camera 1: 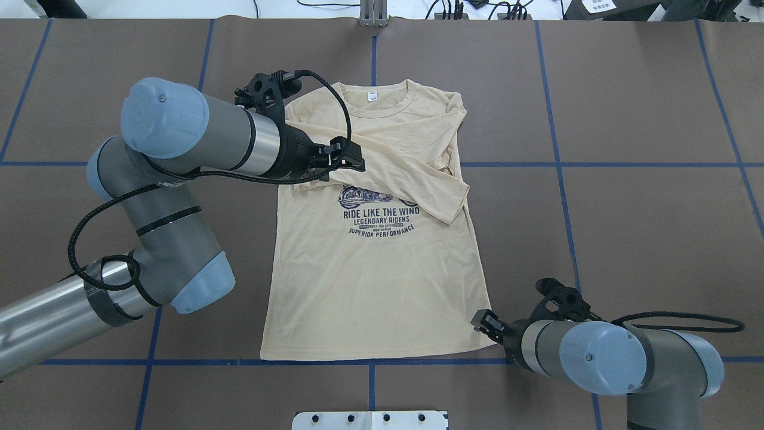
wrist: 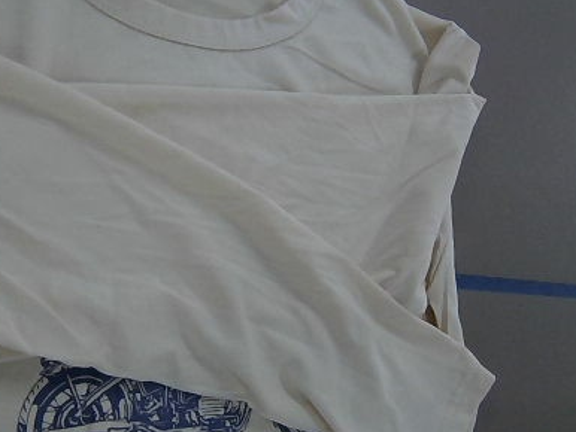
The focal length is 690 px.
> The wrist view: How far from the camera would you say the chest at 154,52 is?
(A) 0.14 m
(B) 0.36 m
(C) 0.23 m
B
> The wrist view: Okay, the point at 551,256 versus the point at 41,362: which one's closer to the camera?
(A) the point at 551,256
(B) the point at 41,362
B
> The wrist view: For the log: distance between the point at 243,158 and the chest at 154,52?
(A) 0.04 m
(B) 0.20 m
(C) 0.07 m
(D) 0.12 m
C
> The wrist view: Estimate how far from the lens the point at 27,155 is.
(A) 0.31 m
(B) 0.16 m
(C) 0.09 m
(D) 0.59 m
A
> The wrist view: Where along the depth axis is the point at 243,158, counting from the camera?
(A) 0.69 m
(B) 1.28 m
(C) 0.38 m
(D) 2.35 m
C
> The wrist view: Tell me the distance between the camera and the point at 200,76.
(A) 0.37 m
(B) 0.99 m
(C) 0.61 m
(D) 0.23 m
A
